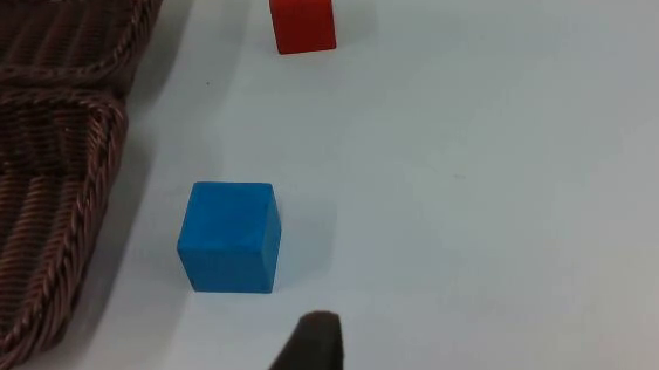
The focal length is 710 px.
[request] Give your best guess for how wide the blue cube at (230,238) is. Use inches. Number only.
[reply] 2.5
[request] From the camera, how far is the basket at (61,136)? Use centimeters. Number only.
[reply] 47.6
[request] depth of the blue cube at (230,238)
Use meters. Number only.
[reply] 0.409
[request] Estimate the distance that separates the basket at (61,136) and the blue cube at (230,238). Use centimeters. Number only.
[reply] 15.4
